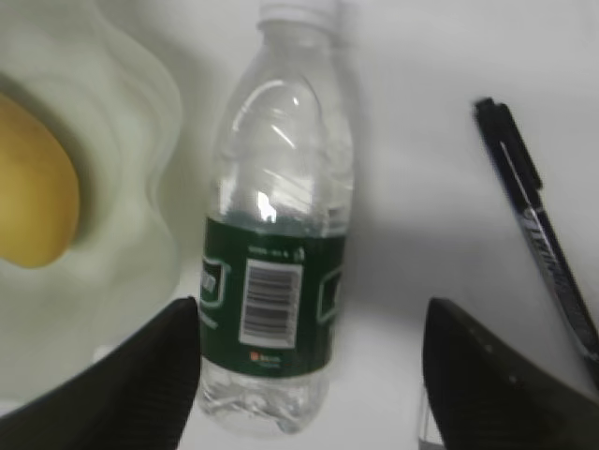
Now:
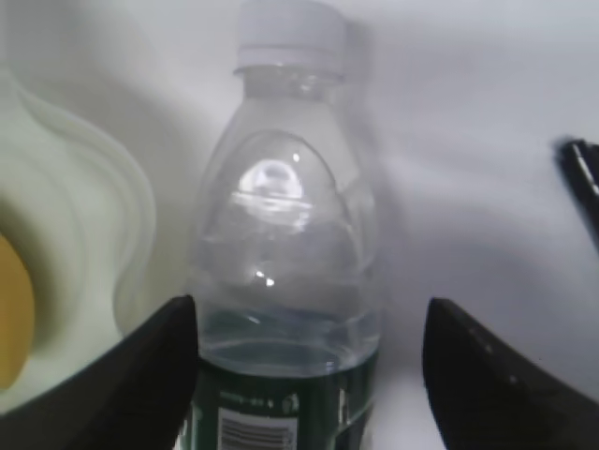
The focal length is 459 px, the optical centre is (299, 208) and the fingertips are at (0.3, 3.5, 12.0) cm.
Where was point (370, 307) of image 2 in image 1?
[342, 200]
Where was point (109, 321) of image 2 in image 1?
[143, 205]
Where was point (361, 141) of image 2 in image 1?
[345, 86]
